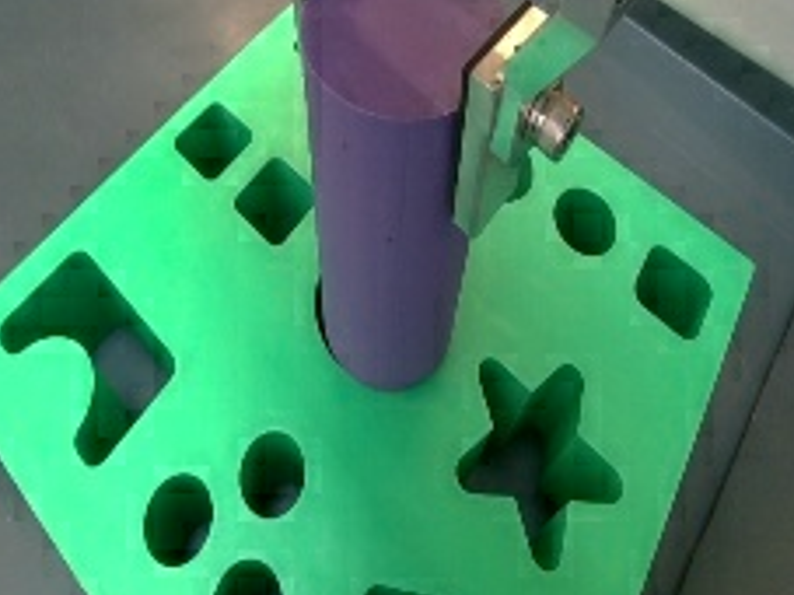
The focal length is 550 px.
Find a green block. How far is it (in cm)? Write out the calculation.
Pixel: (512, 509)
Edges: (22, 266), (660, 537)
Apparent span = sqrt((660 - 22)^2 + (537 - 266)^2) = 693 px
True span ≈ 23.8 cm
Distance from the camera = focal length * true span / apparent span = 550 * 23.8 / 693 = 18.9 cm
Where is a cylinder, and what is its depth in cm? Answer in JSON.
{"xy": [390, 36], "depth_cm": 12.6}
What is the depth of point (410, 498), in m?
0.176
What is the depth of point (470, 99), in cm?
11.2
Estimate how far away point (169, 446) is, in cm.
18.1
